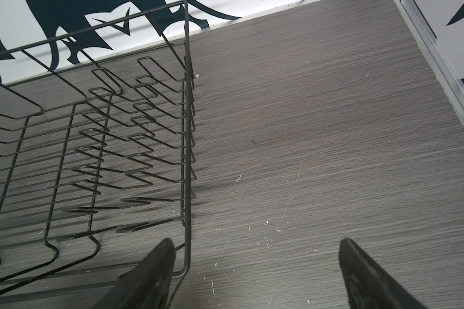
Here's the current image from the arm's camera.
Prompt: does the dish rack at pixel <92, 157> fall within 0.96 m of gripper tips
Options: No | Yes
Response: Yes

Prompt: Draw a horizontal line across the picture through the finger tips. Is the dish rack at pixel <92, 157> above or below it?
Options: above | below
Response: above

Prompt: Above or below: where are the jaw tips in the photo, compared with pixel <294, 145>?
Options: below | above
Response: below

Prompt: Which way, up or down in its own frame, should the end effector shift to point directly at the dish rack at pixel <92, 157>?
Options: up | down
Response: down

